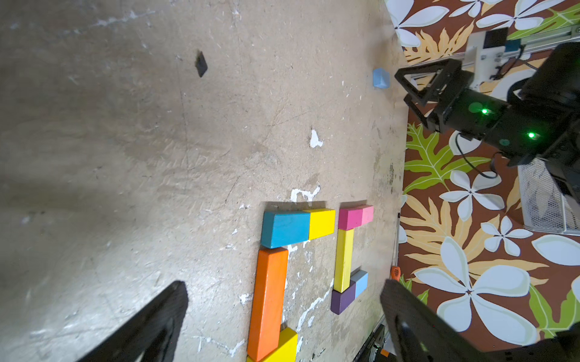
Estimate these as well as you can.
[request] Does the width of the teal block at (285, 227) exceed 0.6 in?
[reply] yes
[request] the depth at the yellow block at (345, 235), in inches? No need to be exact.
[reply] 12 in
[request] Estimate the distance from the camera to the purple block at (341, 299). [inches] No need to be exact.
[reply] 12 in
[request] At what distance from the camera does the teal block at (285, 227) appear, in inches? No need to be exact.
[reply] 8 in
